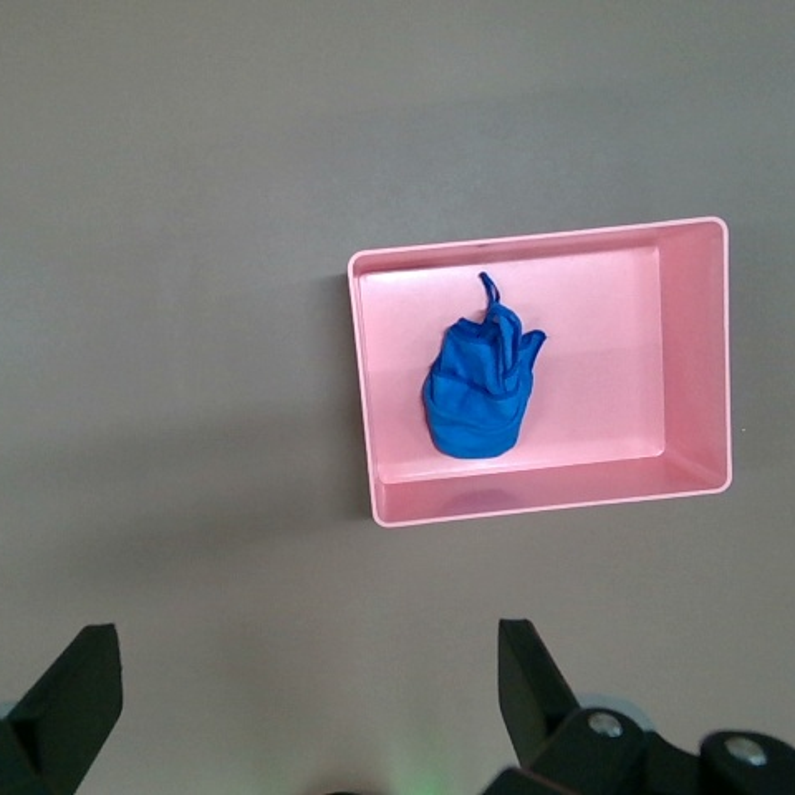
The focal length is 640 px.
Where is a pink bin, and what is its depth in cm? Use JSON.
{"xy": [630, 409], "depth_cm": 65.1}
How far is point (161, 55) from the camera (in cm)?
59.7
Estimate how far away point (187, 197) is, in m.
0.617
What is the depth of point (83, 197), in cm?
61.6
